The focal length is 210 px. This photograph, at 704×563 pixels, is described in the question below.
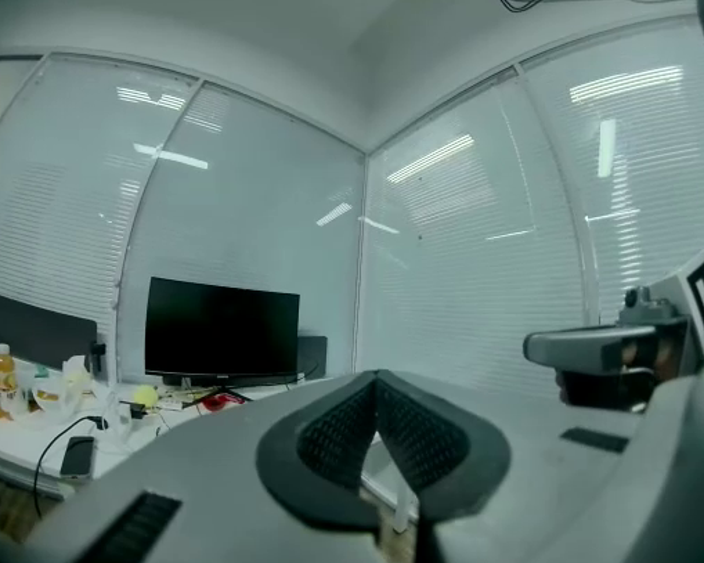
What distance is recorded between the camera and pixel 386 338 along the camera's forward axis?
44.46 inches

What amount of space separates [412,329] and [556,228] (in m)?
0.75

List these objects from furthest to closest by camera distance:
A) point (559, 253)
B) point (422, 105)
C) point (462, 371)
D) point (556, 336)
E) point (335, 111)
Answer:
point (335, 111) → point (422, 105) → point (462, 371) → point (559, 253) → point (556, 336)

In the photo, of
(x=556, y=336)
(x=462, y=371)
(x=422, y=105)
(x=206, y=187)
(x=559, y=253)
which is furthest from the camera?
(x=422, y=105)

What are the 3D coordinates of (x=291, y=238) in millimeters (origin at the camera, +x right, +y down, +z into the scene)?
(-341, -237, 1135)

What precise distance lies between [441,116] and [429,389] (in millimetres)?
1444

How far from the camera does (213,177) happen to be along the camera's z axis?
2.938 ft

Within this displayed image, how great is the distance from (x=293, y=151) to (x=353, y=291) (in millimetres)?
973

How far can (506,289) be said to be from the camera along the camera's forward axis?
66.4 centimetres

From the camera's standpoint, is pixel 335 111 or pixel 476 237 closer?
pixel 476 237

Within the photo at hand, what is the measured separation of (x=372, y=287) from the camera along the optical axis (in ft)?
4.19

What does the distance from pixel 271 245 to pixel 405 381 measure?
3.601ft

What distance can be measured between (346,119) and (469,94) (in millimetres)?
957

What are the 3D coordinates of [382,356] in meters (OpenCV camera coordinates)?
(0.167, 0.421, 1.133)

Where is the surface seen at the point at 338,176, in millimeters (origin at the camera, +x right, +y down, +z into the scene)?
(-103, -726, 1346)

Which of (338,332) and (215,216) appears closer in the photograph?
(215,216)

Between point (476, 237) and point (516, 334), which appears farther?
point (476, 237)

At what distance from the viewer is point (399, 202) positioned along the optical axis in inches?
46.34

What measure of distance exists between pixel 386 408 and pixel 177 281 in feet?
2.97

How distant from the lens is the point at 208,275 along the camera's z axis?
34.68 inches

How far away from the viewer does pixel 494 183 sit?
725 mm

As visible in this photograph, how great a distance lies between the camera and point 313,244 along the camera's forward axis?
3.979 feet

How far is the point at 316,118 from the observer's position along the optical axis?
1.25 meters
